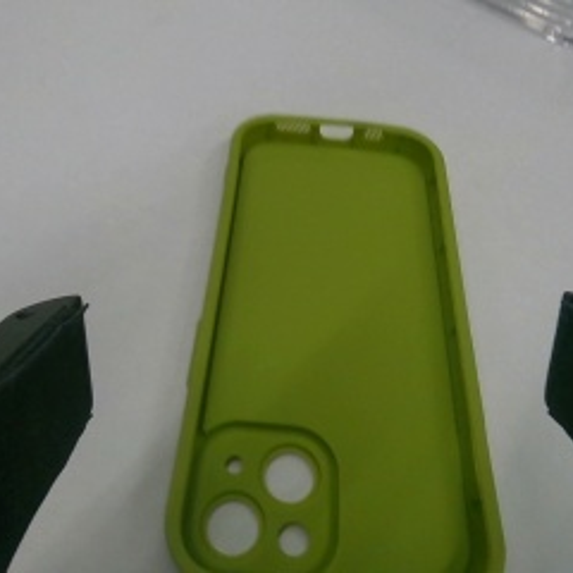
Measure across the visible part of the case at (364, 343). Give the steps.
Real size ≈ 7.9 cm
Edges: (194, 343), (471, 343)
Size in the image = 471 − 194 = 277 px
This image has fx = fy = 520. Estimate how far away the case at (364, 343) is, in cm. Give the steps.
Distance from the camera = focal length × real size / size in the image = 520 × 7.9 / 277 = 14.8 cm
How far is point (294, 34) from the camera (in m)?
0.242
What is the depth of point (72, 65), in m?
0.219
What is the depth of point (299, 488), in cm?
13.1
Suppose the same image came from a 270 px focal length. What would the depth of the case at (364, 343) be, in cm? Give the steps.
Distance from the camera = focal length × real size / size in the image = 270 × 7.9 / 277 = 7.7 cm
